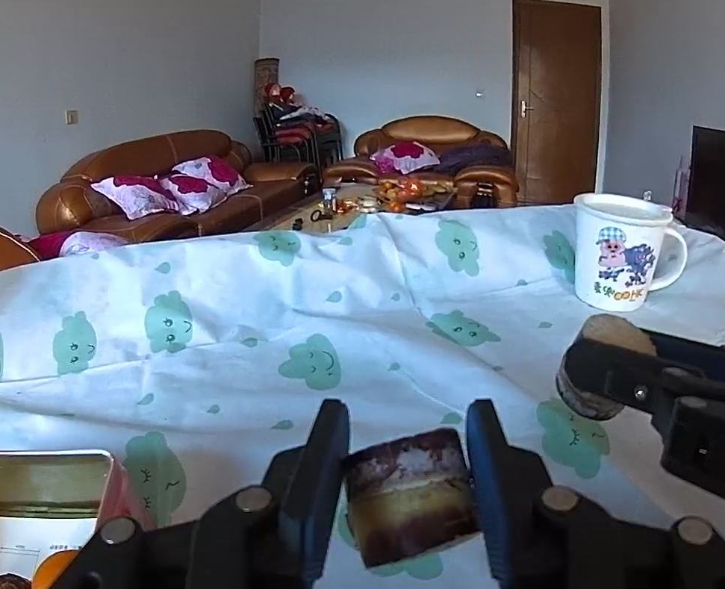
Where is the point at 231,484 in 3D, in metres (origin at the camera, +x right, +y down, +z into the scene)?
(-0.070, 0.098, 0.218)

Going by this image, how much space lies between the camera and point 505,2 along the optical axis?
3578mm

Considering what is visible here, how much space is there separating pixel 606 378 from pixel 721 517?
0.13 meters

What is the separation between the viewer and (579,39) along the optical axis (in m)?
3.52

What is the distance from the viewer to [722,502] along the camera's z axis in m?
0.17

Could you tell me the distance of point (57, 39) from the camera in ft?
6.65

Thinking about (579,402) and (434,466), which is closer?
(434,466)

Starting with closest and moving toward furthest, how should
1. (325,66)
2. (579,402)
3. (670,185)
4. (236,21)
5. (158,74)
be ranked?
(579,402), (670,185), (158,74), (236,21), (325,66)

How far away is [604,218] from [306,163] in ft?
11.90

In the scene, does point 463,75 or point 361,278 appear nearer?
point 361,278

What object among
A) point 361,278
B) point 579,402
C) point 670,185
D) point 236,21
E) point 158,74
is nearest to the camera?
point 579,402

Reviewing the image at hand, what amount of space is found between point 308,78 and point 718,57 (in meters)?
3.78

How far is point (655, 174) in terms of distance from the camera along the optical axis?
264.2 cm

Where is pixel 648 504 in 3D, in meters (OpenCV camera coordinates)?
(0.140, 0.105, 0.177)

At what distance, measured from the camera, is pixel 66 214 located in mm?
2088

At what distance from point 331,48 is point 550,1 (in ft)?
7.34

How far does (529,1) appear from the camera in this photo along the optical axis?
351.4cm

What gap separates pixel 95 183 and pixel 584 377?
110.68 inches

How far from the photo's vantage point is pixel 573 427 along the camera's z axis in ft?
0.76

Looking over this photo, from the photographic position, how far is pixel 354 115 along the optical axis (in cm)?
434.3

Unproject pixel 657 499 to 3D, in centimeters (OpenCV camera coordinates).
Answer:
(14.6, 10.5, 17.8)

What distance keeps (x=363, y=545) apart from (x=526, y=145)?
177.21 inches

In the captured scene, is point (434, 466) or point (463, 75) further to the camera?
point (463, 75)
